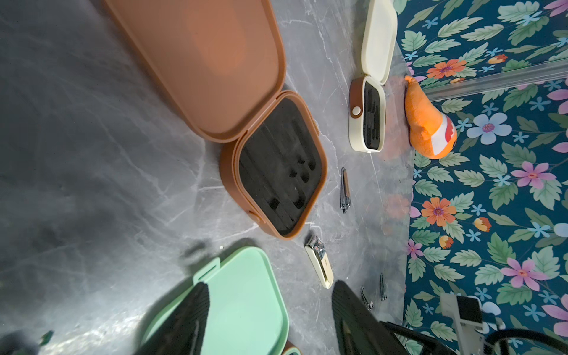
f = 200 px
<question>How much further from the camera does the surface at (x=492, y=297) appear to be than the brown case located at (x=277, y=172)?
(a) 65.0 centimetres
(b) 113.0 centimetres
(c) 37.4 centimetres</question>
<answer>(c)</answer>
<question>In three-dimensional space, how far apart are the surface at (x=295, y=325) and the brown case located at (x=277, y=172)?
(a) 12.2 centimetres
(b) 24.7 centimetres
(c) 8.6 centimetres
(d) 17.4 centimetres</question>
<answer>(d)</answer>
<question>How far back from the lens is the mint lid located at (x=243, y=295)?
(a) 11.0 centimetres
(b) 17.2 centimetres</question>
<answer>(b)</answer>
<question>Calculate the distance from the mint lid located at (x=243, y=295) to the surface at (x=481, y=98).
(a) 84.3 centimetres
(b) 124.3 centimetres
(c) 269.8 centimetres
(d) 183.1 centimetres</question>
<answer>(a)</answer>
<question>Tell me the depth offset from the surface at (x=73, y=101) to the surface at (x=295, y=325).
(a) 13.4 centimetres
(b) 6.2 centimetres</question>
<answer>(a)</answer>
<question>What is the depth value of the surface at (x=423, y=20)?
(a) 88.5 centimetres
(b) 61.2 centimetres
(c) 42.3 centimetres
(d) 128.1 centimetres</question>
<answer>(c)</answer>
